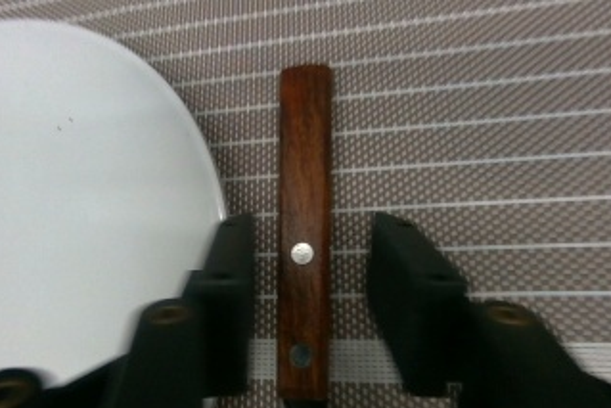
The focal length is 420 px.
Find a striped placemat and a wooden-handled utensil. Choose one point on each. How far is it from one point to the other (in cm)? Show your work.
Striped placemat: pixel (518, 115), depth ≈ 12.2 cm
Wooden-handled utensil: pixel (305, 230), depth ≈ 11.8 cm
Offset in the image plane ≈ 7.1 cm
Depth offset = 12.2 - 11.8 = 0.4 cm
Total distance = √(offset in the image plane² + depth offset²) = √(7.1² + 0.4²) = 7.1 cm
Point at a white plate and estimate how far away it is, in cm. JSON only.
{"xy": [10, 221], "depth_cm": 14.7}
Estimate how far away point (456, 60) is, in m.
0.130
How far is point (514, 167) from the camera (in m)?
0.118
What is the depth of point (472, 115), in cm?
12.5
